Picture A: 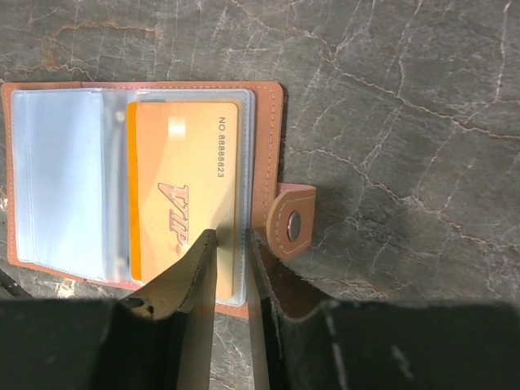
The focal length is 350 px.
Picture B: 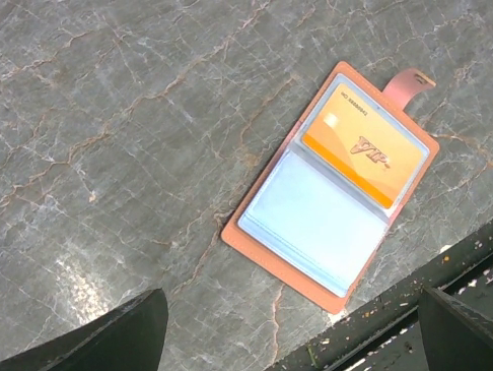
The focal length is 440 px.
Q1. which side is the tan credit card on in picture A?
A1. left

